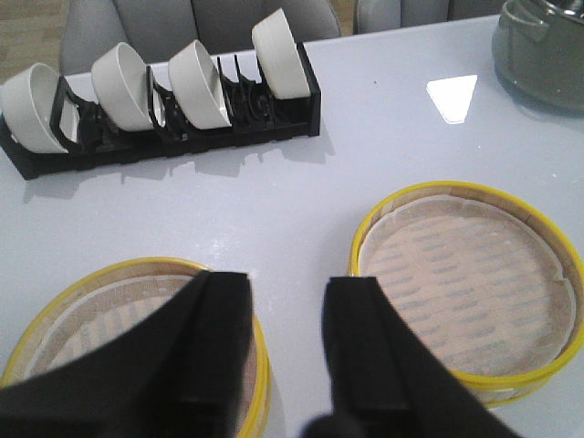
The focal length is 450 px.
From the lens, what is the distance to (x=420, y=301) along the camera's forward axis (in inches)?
17.43

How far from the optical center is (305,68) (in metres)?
0.610

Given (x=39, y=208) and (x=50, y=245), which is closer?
(x=50, y=245)

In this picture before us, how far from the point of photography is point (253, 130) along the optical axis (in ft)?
2.005

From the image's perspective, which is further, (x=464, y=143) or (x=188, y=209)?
(x=464, y=143)

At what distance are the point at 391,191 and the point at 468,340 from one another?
0.215 m

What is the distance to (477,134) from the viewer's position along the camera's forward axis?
0.636 meters

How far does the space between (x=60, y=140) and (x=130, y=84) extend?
0.373 feet

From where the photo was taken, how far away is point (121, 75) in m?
0.543

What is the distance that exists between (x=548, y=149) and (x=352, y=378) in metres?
0.646

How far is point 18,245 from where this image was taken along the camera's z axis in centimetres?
53.2

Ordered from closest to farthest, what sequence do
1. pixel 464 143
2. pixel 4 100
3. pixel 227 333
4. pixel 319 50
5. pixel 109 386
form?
pixel 109 386
pixel 227 333
pixel 4 100
pixel 464 143
pixel 319 50

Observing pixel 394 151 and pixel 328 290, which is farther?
pixel 394 151

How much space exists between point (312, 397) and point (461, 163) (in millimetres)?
360

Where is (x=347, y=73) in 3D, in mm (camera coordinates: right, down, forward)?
(88, -204, 729)

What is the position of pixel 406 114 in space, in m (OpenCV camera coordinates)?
(0.169, -0.125, 0.666)

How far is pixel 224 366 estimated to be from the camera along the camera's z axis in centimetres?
8.1

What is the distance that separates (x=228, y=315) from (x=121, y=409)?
3.7 cm

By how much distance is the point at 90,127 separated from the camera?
621 mm

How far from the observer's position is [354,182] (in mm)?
585

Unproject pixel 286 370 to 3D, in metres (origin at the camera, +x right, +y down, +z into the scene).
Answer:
(-0.007, 0.166, 0.437)

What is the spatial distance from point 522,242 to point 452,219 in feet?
0.240

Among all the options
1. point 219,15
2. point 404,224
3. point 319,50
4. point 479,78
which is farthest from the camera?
point 219,15
